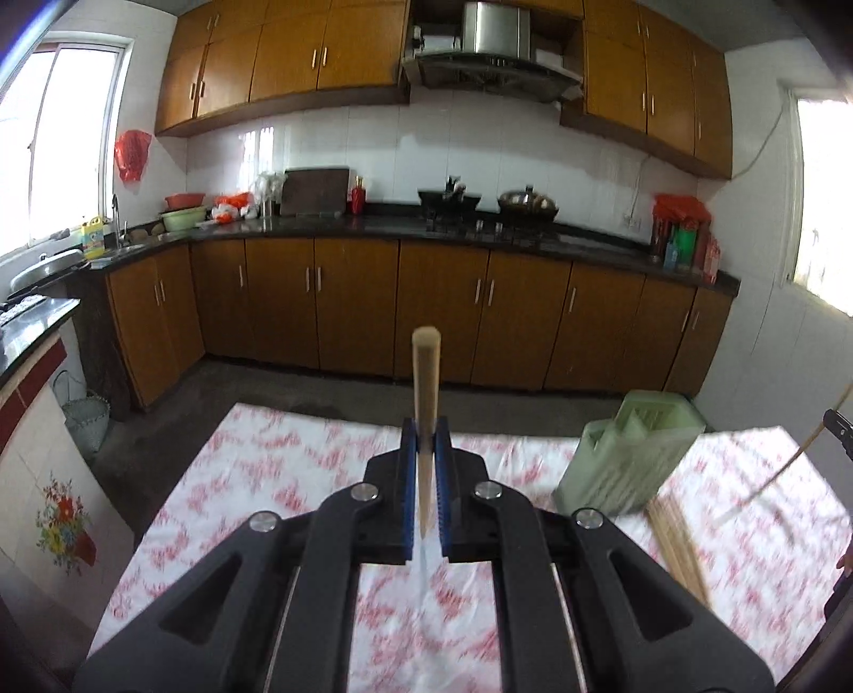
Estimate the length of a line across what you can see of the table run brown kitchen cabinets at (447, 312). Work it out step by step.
True size ~ 37.0 cm
Opposite edges: (397, 308), (481, 316)
Size in pixels = sqrt((481 - 397)**2 + (316 - 308)**2) = 84 px
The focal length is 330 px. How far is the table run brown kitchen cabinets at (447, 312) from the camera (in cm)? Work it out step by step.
Distance from the camera = focal length * true size / size in pixels = 330 * 37.0 / 84 = 145.4 cm
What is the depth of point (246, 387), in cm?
149.3
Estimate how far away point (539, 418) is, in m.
1.464
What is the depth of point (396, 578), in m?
0.248
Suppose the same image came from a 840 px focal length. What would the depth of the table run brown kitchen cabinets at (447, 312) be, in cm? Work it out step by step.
Distance from the camera = focal length * true size / size in pixels = 840 * 37.0 / 84 = 370.0 cm
